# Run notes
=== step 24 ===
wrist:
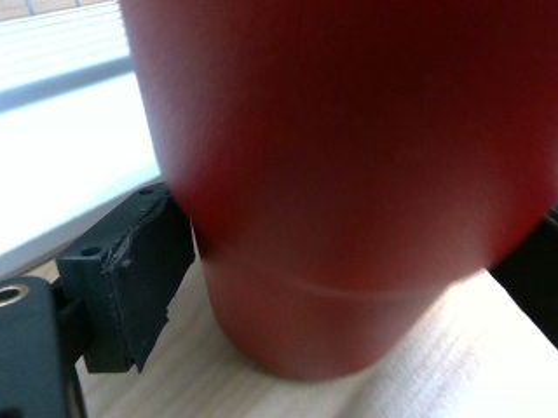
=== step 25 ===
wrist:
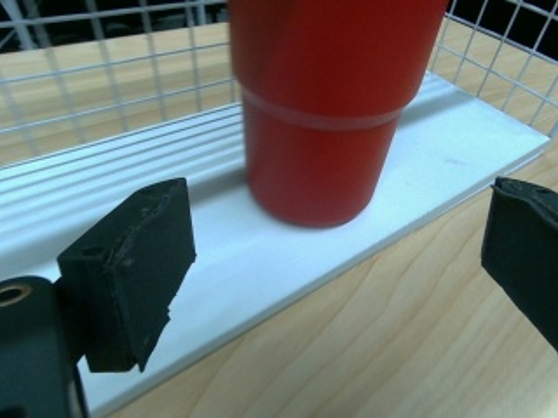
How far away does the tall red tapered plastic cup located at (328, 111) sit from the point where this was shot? Approx. 14.0 cm
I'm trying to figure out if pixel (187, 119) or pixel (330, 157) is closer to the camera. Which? Pixel (330, 157)
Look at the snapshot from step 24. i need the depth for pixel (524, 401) Approx. 11.7 cm
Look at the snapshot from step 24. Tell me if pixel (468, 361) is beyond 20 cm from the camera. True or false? False
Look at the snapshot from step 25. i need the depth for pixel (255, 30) Approx. 13.1 cm
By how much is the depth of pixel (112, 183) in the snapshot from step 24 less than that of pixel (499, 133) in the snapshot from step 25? 12.4 cm
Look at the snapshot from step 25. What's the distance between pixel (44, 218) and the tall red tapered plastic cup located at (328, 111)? Approx. 14.7 cm
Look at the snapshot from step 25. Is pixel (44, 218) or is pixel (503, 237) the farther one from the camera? Pixel (44, 218)
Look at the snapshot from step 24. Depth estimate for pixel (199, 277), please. Approx. 14.0 cm
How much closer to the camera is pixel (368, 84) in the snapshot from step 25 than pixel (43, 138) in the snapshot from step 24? 3.0 cm
